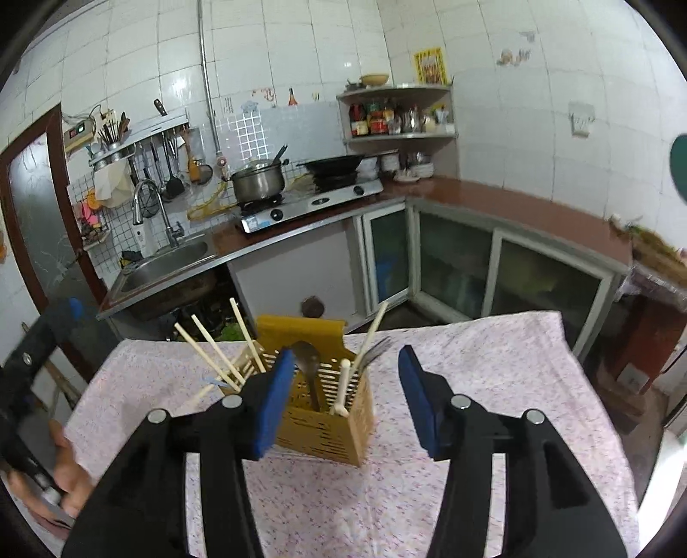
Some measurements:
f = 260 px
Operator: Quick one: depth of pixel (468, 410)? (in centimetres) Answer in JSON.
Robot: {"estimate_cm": 7.0}
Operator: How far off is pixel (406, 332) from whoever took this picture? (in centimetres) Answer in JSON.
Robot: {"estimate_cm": 46.5}
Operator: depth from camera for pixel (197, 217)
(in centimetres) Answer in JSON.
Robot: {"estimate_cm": 124.9}
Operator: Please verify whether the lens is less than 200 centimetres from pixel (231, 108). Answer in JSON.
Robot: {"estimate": true}
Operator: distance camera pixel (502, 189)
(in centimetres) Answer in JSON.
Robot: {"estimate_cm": 125.9}
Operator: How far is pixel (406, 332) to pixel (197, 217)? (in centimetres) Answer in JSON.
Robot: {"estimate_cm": 127.6}
